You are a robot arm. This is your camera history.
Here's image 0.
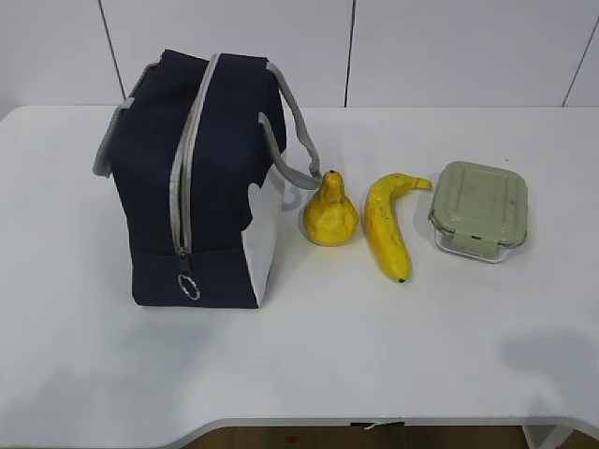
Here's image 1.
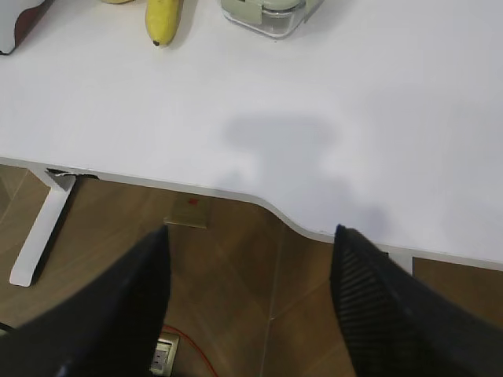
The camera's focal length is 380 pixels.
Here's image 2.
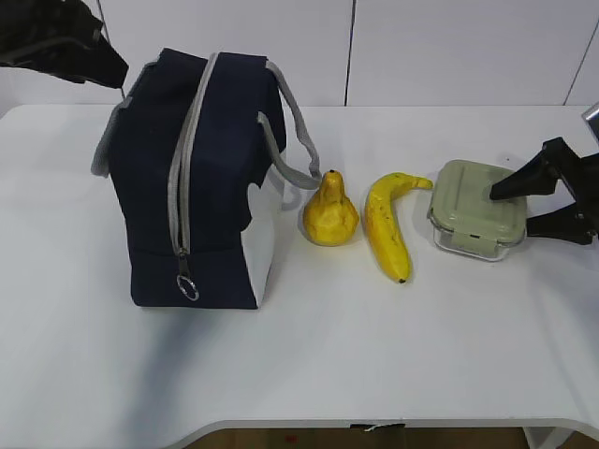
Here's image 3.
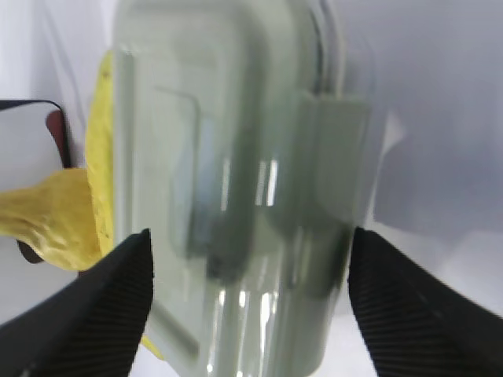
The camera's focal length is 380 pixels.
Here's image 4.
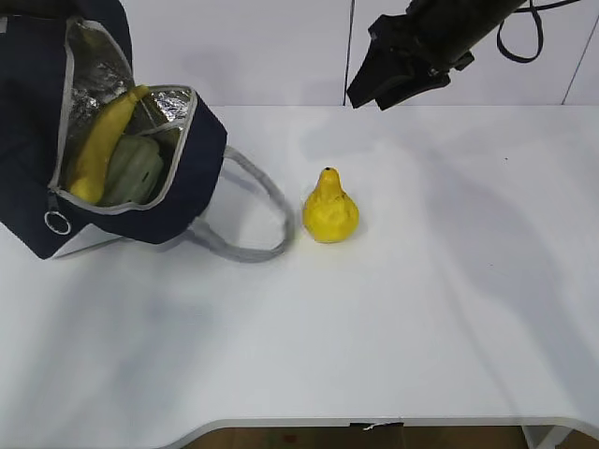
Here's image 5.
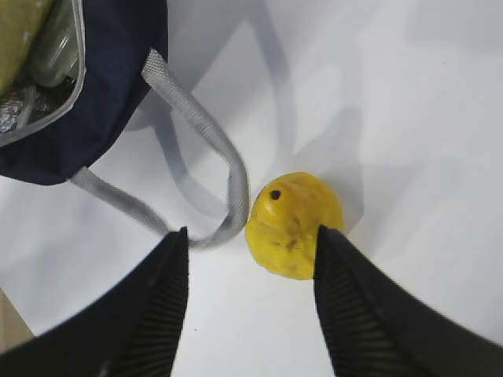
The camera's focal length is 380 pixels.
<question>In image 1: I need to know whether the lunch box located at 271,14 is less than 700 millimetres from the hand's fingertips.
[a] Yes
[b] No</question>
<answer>a</answer>
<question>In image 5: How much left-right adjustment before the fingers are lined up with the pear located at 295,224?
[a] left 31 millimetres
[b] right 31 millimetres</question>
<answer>b</answer>
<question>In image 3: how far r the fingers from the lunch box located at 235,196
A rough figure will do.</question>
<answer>26 millimetres</answer>
